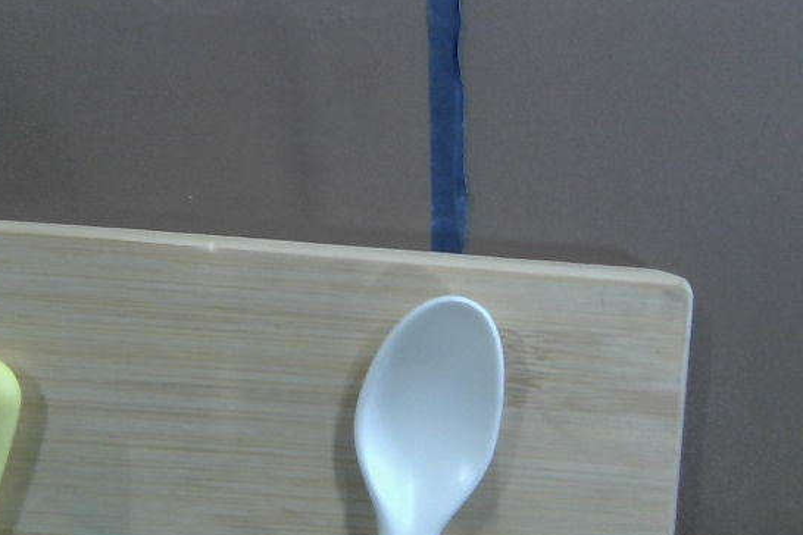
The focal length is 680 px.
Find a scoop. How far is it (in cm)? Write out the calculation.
Pixel: (428, 412)
Edges: (355, 421), (500, 421)
Apparent span = 500 − 355 = 145 px
Real span ≈ 3.4 cm
Distance = focal length × real span / apparent span = 680 × 3.4 / 145 = 15.9 cm
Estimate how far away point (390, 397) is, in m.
0.156
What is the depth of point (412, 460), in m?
0.155
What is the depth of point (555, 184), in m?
0.183
